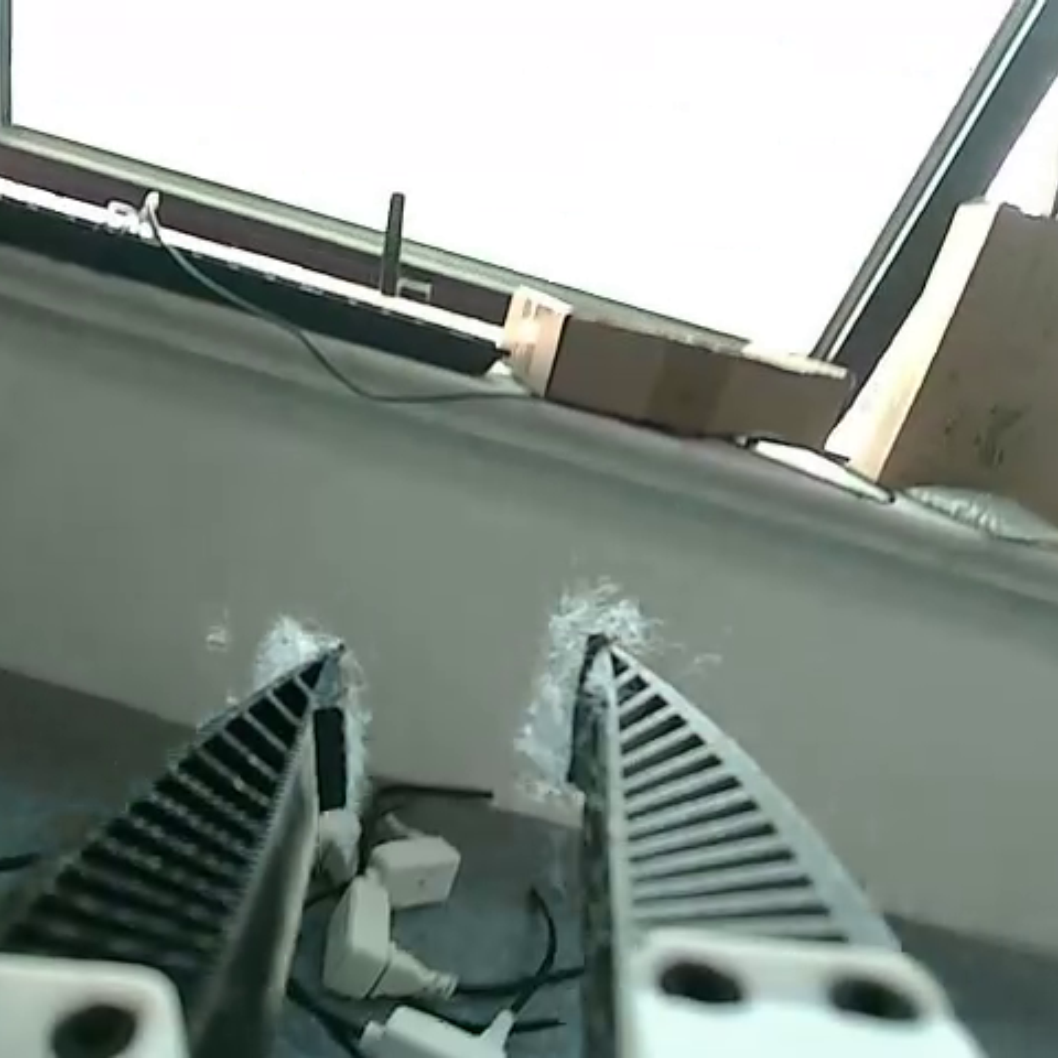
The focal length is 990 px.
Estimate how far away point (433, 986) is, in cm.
45.5
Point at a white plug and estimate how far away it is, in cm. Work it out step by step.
Location: (415, 869)
Opposite edges: (410, 837), (421, 905)
Size in pixels = √((421 − 410)² + (905 − 837)²) = 69 px
Actual size ≈ 3.6 cm
Distance = focal length × actual size / size in pixels = 990 × 3.6 / 69 = 51.7 cm
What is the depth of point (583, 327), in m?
0.519
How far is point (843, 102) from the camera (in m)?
0.735
